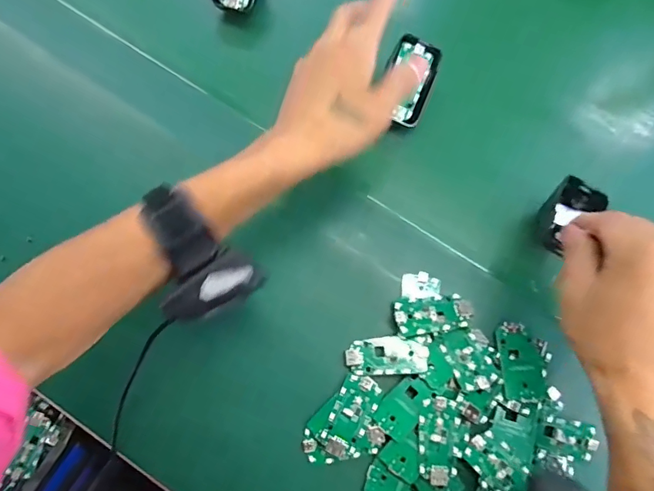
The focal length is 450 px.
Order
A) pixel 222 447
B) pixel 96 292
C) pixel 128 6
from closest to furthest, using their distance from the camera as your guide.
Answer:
pixel 96 292 < pixel 222 447 < pixel 128 6

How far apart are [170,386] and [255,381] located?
8.1 cm

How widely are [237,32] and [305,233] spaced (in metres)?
0.243

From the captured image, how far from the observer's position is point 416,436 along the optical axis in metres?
0.337

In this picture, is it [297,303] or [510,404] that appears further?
[297,303]

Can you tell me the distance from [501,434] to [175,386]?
0.278m

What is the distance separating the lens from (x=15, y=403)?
23.3 centimetres

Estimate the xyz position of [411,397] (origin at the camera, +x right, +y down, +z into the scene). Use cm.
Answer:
(6.6, 12.2, 34.8)

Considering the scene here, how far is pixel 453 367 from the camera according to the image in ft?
1.160

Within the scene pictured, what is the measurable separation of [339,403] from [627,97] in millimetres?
572

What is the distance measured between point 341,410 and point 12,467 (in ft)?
1.134

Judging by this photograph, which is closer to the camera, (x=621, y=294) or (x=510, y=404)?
(x=621, y=294)

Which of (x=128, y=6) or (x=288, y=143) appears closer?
(x=288, y=143)

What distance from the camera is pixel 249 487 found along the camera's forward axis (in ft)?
1.279

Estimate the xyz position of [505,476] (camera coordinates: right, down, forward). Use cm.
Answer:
(13.6, 17.6, 33.2)

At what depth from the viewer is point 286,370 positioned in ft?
1.410

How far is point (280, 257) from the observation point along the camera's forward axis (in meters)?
0.430

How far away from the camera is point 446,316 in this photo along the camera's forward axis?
14.55 inches

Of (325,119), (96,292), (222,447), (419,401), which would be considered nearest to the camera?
(96,292)

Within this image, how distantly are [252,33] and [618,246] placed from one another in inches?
16.42

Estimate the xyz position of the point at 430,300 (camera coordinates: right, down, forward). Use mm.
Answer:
(86, 47, 376)

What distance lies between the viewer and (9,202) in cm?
66.9

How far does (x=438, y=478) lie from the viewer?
0.328 metres
